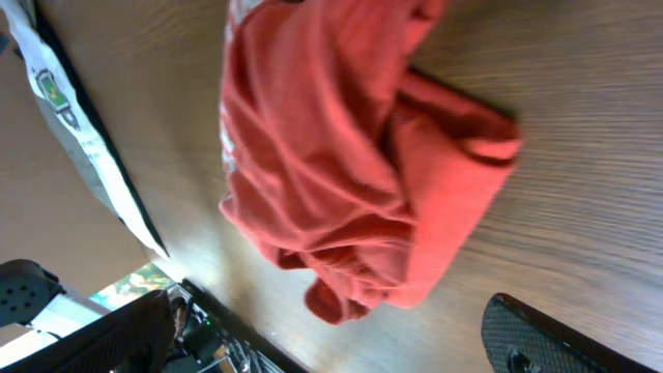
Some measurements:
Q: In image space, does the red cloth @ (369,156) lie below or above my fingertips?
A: above
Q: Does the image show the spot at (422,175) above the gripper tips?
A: yes
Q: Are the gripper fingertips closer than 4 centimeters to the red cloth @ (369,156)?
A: no
